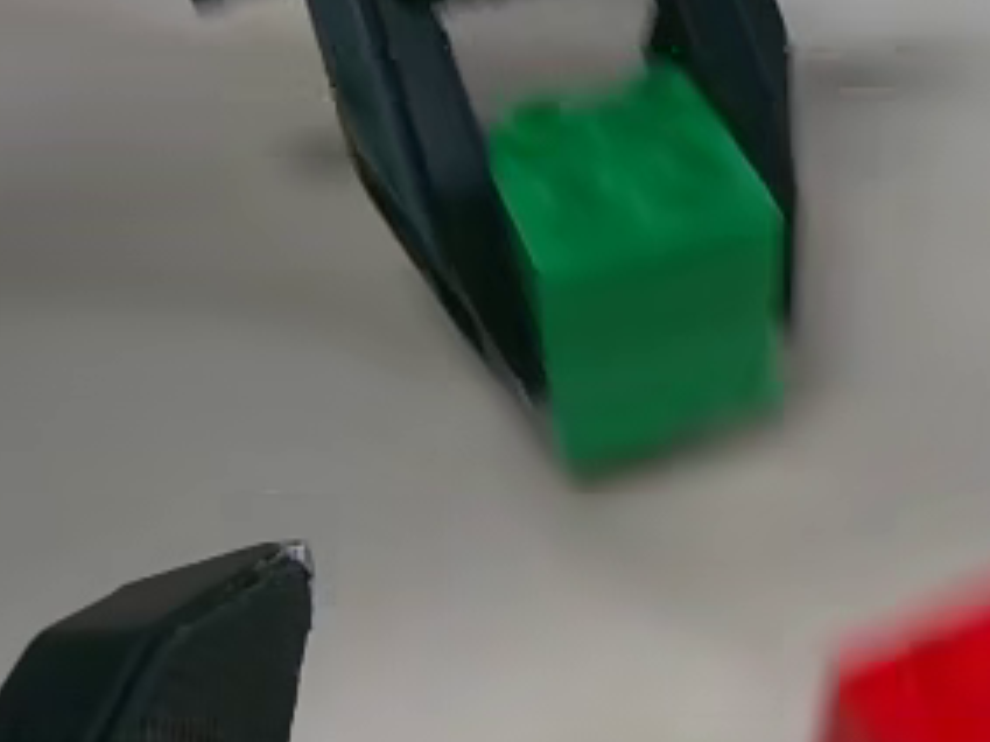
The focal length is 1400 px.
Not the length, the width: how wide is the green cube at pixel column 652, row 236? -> about 3.1 centimeters
